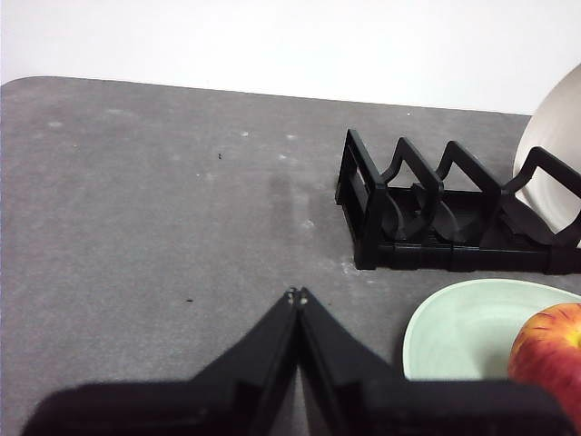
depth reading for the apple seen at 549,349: 0.206 m
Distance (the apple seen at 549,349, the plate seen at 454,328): 0.083 m
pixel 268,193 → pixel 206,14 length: 0.393 m
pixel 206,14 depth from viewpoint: 0.664 m
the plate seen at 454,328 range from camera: 0.287 m
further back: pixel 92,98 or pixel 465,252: pixel 92,98
